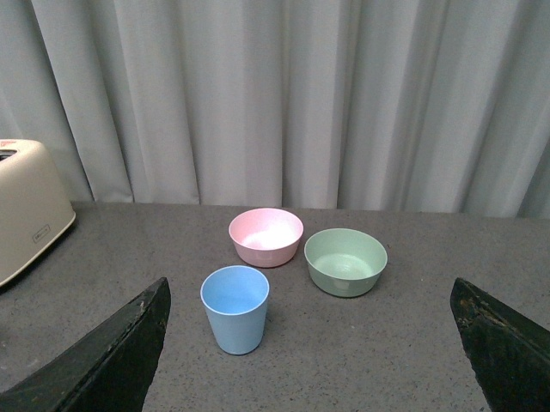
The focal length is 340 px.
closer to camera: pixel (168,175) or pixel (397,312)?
Pixel (397,312)
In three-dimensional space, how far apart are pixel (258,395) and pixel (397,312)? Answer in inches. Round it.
~8 inches
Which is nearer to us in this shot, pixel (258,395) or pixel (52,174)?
Pixel (258,395)
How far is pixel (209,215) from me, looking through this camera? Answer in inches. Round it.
~26 inches
